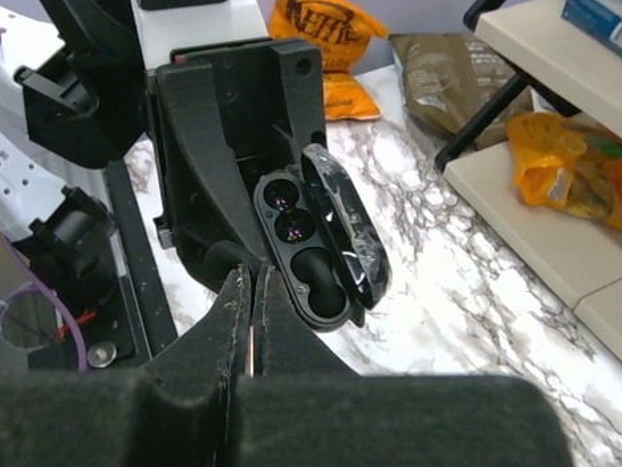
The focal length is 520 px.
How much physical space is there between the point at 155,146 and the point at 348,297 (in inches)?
4.43

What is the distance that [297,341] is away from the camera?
93 millimetres

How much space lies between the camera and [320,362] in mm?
83

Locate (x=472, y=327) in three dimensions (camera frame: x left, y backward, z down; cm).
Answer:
(-17.1, -56.6, 9.9)

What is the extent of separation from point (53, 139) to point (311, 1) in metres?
0.480

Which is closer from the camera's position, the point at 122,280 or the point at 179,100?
the point at 179,100

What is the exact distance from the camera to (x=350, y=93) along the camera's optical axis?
2.569 feet

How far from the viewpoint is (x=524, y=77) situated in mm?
648

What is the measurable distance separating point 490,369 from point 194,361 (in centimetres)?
50.6

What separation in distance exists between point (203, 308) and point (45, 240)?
7.38 inches

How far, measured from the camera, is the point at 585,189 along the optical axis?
598 mm

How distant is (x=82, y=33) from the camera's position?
26.4cm

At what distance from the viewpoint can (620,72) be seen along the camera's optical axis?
460 millimetres

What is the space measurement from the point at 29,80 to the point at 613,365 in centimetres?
57.1

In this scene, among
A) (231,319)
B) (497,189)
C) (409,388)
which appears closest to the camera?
(409,388)

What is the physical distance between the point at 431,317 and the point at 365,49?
42.7 cm

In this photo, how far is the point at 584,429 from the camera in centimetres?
49.7

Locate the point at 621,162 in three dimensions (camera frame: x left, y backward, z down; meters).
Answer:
(-0.348, -0.600, -0.080)

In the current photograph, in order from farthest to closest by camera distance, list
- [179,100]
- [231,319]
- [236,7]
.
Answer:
[236,7] → [179,100] → [231,319]

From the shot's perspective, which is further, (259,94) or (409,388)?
(259,94)

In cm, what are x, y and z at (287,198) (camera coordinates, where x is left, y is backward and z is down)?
(1.0, -21.7, -1.5)

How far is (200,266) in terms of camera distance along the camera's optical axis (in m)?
0.246

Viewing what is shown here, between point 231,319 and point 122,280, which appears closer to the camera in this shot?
point 231,319
